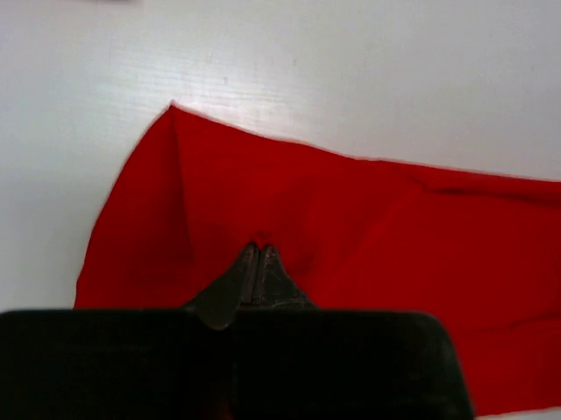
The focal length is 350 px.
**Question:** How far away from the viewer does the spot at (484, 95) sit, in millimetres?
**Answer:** About 331 millimetres.

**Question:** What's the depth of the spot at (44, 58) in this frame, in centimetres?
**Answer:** The camera is 22.6 centimetres from the spot at (44, 58).

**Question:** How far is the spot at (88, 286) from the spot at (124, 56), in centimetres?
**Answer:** Close to 17.1 centimetres.

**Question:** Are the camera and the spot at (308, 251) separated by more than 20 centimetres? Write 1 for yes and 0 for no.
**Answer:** 1

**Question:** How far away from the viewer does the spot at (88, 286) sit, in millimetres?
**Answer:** Estimated at 258 millimetres.

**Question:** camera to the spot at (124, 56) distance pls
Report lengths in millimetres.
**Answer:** 239 millimetres.

